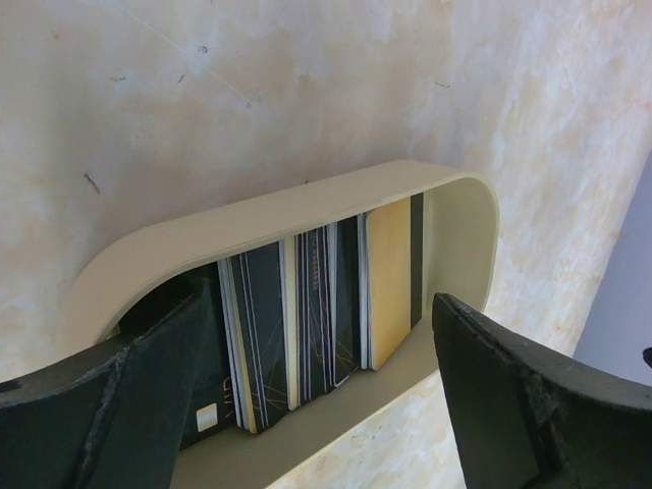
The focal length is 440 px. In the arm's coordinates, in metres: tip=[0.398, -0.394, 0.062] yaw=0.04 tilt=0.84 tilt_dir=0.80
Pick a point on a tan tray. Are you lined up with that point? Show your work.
Tan tray: at (237, 458)
Where the gripper would land if lowered vertically: (282, 283)
Offset right in the picture: about -0.023 m
Offset up in the picture: about -0.070 m
Picture right, in the arm's axes = (cos(yaw), sin(yaw)) = (cos(0.04), sin(0.04)) = (0.999, 0.040)
Picture up, in the arm's axes = (-sin(yaw), cos(yaw)) = (-0.040, 0.999)
Move = offset right * picture right + offset up * picture up = -0.023 * (0.999, 0.040) + (-0.070) * (-0.040, 0.999) = (-0.020, -0.071) m
Goal = tip + move = (0.398, -0.394) + (-0.020, -0.071) = (0.378, -0.465) m
Distance to move = sqrt((-0.020)^2 + (-0.071)^2) = 0.074 m
Lined up (within 0.02 m)? 0.074 >= 0.02, so no
